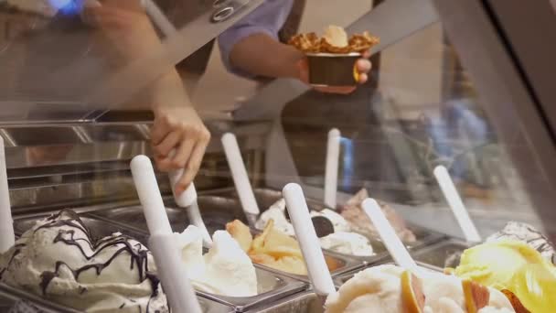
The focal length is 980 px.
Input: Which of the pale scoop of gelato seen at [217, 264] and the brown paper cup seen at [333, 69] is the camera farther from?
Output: Comparing the brown paper cup seen at [333, 69] and the pale scoop of gelato seen at [217, 264], the more distant object is the brown paper cup.
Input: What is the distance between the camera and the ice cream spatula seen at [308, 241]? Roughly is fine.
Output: In this image, the depth of the ice cream spatula seen at [308, 241] is roughly 1.2 meters.
